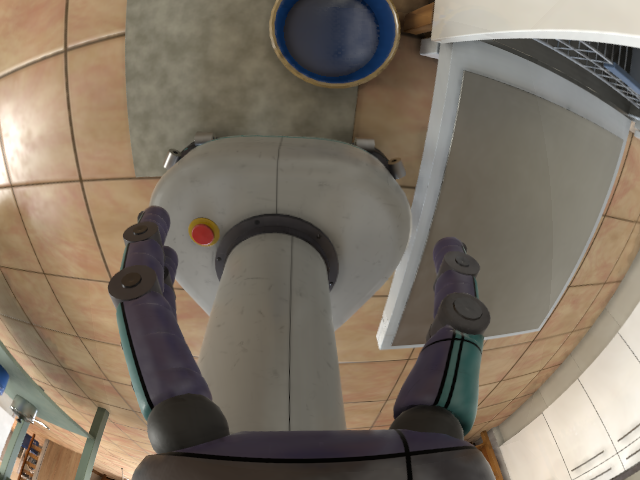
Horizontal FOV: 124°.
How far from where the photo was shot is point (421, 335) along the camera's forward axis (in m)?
0.70

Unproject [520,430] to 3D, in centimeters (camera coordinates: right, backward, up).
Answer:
(146.4, -149.6, -139.1)

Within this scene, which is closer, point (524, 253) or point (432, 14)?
point (432, 14)

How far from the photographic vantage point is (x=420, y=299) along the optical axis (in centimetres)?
63.0

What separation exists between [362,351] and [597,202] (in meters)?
0.88

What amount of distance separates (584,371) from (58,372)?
9.819 ft

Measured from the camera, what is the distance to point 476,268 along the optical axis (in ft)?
0.26

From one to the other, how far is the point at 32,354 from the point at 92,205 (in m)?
1.32

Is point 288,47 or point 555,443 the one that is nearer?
point 288,47

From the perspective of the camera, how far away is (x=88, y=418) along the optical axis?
1.45 m

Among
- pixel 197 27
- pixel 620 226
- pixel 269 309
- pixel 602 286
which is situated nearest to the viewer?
pixel 269 309

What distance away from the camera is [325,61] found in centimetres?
49.7

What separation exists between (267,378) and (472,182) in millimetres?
476

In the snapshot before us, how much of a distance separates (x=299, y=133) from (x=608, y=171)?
2.553ft

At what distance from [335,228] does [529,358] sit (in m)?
1.48

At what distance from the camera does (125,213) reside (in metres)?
0.65

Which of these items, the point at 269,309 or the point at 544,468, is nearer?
the point at 269,309

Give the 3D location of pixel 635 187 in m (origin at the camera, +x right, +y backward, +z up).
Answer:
(1.261, -0.685, 0.210)

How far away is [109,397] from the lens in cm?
120.0

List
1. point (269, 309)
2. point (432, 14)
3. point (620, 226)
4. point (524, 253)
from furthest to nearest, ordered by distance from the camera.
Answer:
1. point (620, 226)
2. point (524, 253)
3. point (432, 14)
4. point (269, 309)

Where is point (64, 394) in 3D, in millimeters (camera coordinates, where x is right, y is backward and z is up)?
(-1701, -1255, -1028)

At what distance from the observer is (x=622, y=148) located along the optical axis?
45.0 cm

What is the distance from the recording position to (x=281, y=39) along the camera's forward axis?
448 mm
